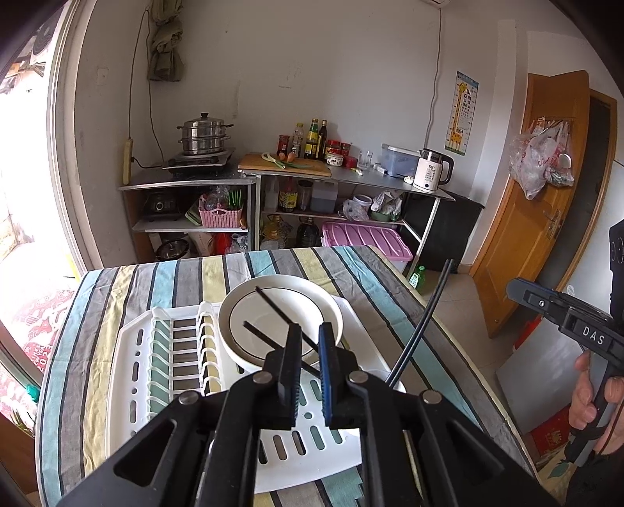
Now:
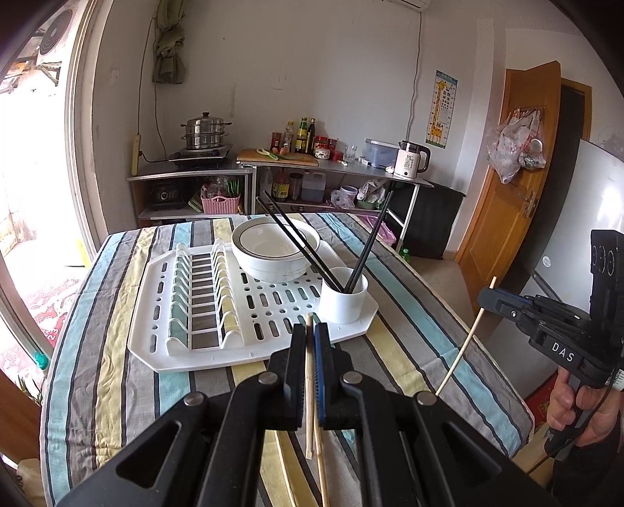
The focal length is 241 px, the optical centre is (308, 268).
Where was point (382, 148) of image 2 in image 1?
[400, 155]
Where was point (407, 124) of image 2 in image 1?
[426, 129]
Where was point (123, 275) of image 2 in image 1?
[95, 341]
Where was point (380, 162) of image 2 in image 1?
[398, 170]
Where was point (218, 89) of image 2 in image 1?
[220, 86]
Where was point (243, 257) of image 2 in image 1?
[234, 357]
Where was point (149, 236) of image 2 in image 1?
[126, 281]
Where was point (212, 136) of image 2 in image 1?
[211, 140]
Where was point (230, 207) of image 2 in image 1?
[231, 221]
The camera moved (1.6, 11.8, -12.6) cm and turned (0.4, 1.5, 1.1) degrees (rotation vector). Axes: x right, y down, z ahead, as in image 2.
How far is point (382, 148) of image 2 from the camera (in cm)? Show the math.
Match in image 1: (400, 155)
Lens distortion: too large to triangulate
Estimated depth: about 140.0 cm
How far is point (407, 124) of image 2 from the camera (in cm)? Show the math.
Match in image 1: (426, 129)
Lens distortion: too large to triangulate
Estimated depth: about 149.7 cm
